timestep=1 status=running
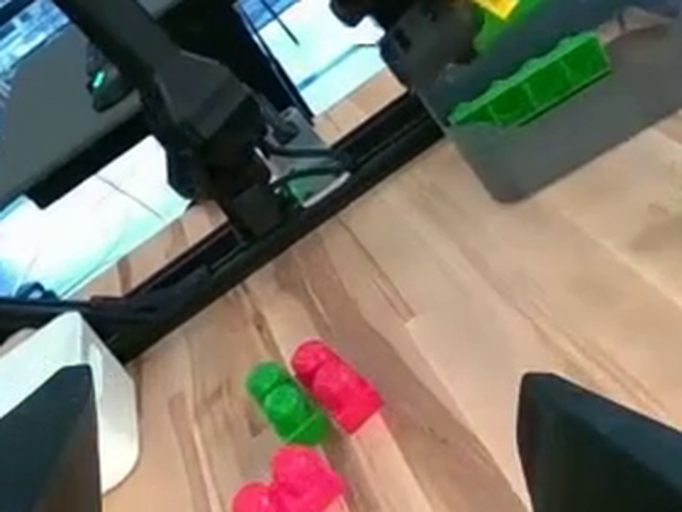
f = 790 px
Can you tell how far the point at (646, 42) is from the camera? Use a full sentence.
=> Looking through the camera, the point at (646, 42) is about 542 mm away.
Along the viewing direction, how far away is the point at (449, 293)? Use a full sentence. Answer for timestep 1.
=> The picture puts the point at (449, 293) at a depth of 559 mm.
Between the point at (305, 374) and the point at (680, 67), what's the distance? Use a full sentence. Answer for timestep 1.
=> The distance of the point at (305, 374) from the point at (680, 67) is about 326 mm.
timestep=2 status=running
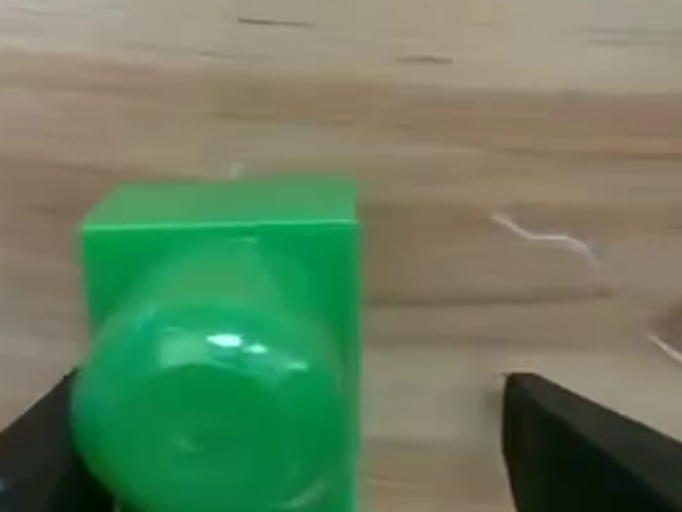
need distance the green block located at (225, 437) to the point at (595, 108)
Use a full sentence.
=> The vector from the green block located at (225, 437) to the point at (595, 108) has a length of 63 mm.
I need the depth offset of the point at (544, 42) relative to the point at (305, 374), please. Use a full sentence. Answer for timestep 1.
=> Subtracting the depth of the point at (305, 374) from that of the point at (544, 42) gives 139 mm.
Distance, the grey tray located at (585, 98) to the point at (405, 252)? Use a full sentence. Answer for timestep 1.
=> The straight-line distance between the grey tray located at (585, 98) and the point at (405, 252) is 170 mm.
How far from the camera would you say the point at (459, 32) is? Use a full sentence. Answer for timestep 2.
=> Looking through the camera, the point at (459, 32) is about 98 mm away.
